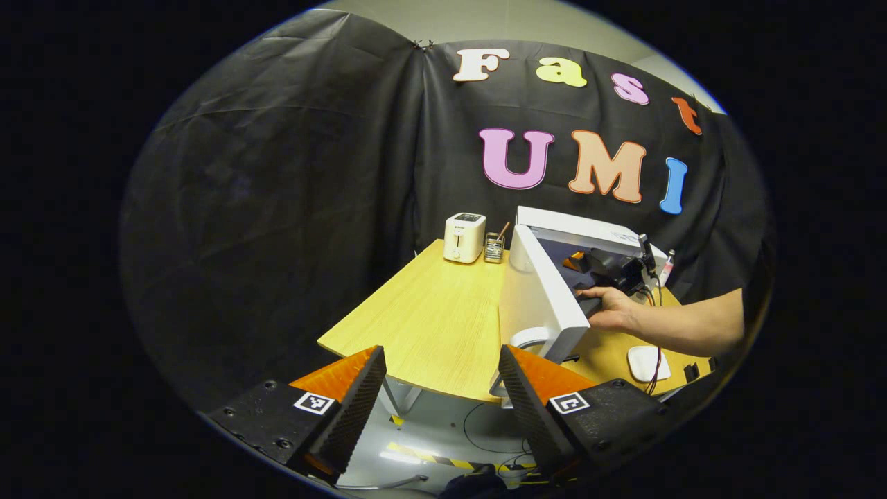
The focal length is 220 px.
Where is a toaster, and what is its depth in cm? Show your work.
Pixel: (466, 224)
Edge pixels: (444, 236), (483, 239)
Apparent size = sqrt((483 - 444)**2 + (239 - 236)**2) = 39 px
True size ~ 13.6 cm
Distance from the camera = focal length * true size / apparent size = 220 * 13.6 / 39 = 76.7 cm
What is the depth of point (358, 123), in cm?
54.3
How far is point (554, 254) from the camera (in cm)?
46.4
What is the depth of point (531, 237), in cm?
39.4
